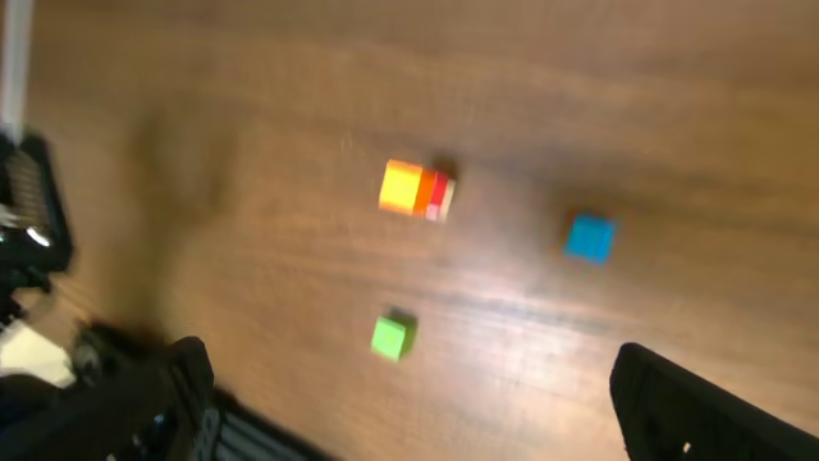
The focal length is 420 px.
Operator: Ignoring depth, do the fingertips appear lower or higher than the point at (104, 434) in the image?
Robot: higher
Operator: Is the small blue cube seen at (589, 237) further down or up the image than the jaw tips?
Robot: up
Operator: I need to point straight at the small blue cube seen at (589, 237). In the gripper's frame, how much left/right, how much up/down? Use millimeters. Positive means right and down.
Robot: (+118, +60)
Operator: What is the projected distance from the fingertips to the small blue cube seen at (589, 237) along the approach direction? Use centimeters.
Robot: 17.4
